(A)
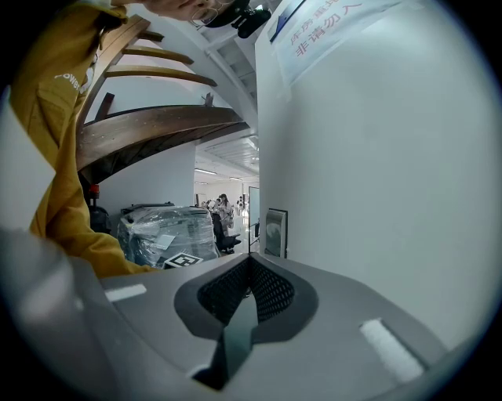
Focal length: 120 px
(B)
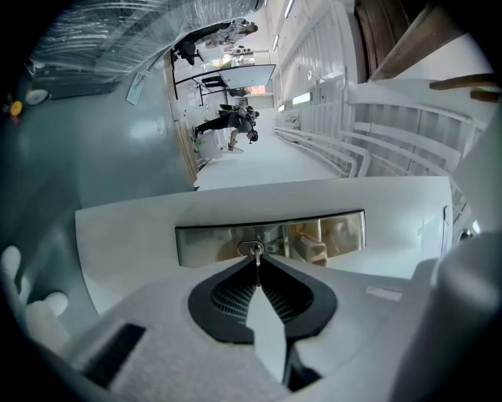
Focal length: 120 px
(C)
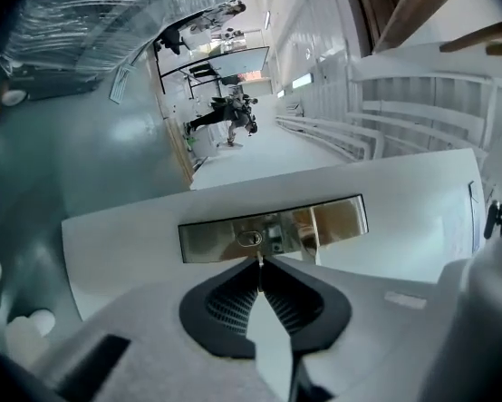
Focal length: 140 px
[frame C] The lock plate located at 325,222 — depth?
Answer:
In camera coordinates, the lock plate located at 325,222 has a depth of 19.3 centimetres.
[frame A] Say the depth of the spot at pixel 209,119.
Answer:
The depth of the spot at pixel 209,119 is 88.3 centimetres.
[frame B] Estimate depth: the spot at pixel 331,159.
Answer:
Measured from the camera, the spot at pixel 331,159 is 182.9 centimetres away.
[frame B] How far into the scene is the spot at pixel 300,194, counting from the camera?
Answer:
The spot at pixel 300,194 is at a depth of 16.3 centimetres.
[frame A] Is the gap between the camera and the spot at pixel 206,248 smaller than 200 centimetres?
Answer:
yep
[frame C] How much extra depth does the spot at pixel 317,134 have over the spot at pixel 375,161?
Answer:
Relative to the camera, the spot at pixel 317,134 is deeper than the spot at pixel 375,161 by 229.5 centimetres.
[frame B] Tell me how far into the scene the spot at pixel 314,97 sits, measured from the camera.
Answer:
The distance from the camera to the spot at pixel 314,97 is 190.2 centimetres.
